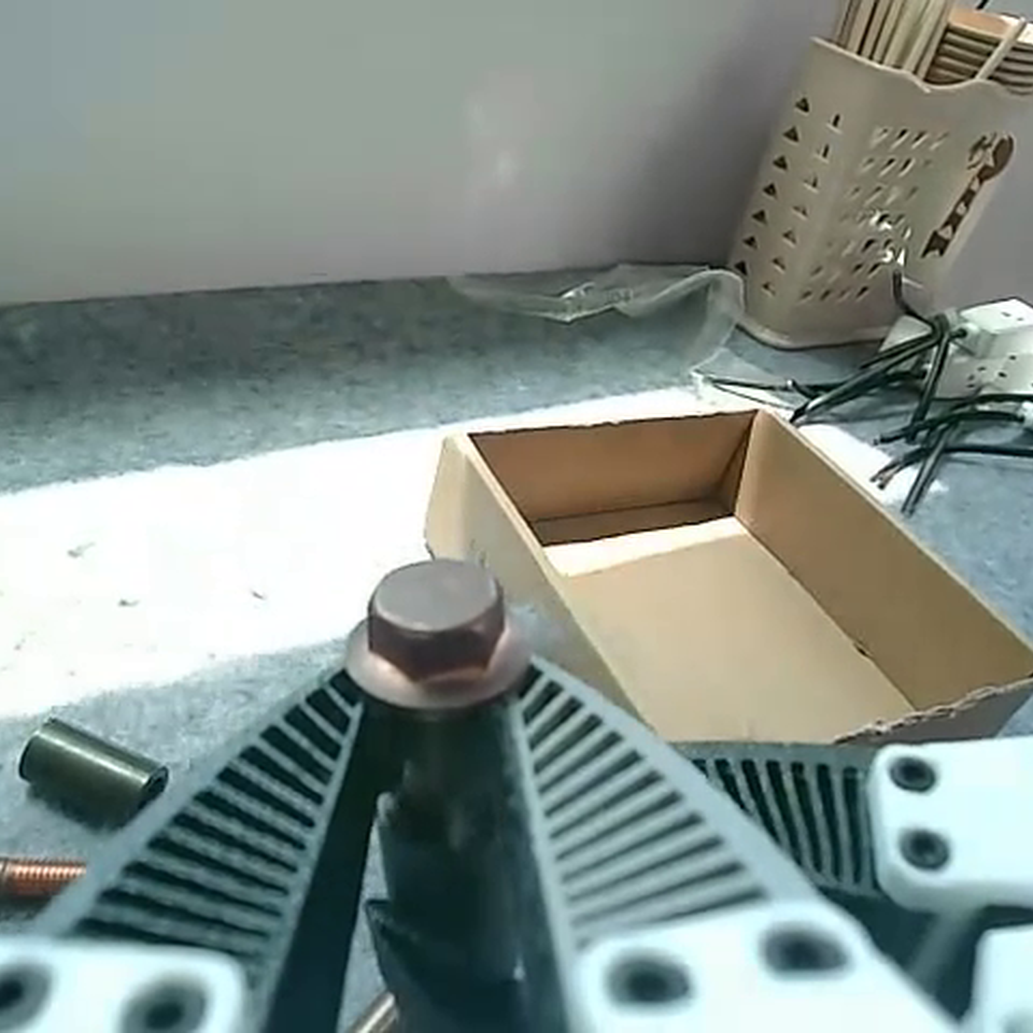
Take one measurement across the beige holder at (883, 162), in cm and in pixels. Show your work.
Real size ≈ 15.2 cm
Edges: (809, 345), (926, 84)
Size in the image = √((926 − 809)² + (345 − 84)²) = 286 px
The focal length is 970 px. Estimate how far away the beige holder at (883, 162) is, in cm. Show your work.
Distance from the camera = focal length × real size / size in the image = 970 × 15.2 / 286 = 51.6 cm
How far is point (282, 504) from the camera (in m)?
0.373
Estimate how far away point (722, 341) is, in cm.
48.1
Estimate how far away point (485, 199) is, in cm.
54.0
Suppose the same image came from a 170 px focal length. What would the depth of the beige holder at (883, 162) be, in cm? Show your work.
Distance from the camera = focal length × real size / size in the image = 170 × 15.2 / 286 = 9.0 cm
